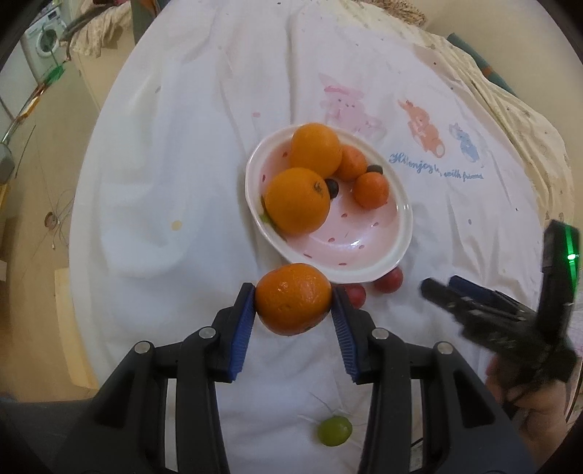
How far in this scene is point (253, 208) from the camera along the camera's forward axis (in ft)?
0.64

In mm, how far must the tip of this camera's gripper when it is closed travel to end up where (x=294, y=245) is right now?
82

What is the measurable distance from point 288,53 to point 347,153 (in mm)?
262

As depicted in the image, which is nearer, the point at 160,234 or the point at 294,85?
the point at 160,234

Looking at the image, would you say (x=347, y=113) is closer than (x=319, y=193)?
No

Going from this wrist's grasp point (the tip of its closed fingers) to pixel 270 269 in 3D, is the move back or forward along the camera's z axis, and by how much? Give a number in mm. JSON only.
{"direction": "forward", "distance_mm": 68}

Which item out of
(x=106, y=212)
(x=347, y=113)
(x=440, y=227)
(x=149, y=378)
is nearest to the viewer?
(x=149, y=378)

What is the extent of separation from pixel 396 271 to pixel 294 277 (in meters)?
0.15

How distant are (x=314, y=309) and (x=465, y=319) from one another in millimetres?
112

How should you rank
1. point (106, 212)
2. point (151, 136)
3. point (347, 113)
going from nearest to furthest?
point (106, 212), point (151, 136), point (347, 113)

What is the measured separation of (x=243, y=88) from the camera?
261mm

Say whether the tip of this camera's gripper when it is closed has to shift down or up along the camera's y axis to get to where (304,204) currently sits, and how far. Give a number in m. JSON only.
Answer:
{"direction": "up", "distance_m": 0.059}

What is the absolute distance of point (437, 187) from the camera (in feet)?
0.99

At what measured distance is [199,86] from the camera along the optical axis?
234 mm

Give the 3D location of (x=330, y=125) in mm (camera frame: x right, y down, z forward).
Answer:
(53, -153, 288)

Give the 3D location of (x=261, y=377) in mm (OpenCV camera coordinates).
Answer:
(-27, 122, 163)

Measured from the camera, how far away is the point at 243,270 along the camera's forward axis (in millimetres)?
189

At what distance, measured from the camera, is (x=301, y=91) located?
0.29 metres

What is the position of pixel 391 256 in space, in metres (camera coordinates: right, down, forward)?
(0.105, 0.024, 0.222)

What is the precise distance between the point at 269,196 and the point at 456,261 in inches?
10.99

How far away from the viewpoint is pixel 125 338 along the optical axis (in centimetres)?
13.2

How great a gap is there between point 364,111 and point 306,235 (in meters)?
0.25

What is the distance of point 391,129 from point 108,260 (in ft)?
1.35

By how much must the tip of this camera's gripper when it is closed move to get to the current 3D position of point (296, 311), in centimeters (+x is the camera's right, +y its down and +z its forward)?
(0.2, 0.2, -2.8)

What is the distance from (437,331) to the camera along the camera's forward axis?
21.4cm

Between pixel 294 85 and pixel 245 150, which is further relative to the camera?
pixel 294 85

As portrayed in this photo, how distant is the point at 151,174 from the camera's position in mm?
176
